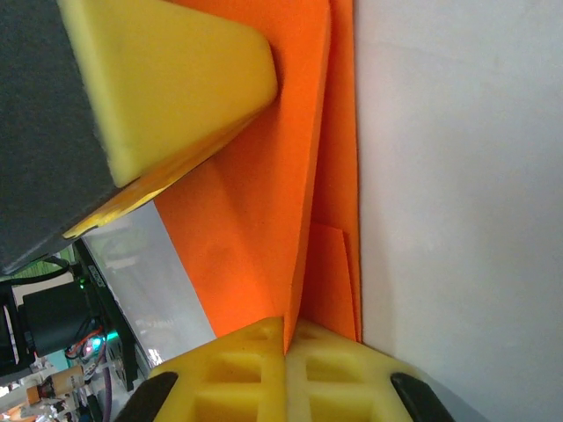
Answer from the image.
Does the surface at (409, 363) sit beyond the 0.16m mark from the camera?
no

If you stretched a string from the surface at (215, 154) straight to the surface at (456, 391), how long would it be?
about 0.083m

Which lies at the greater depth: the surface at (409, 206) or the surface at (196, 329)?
the surface at (196, 329)

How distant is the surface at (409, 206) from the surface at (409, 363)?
about 0.032m

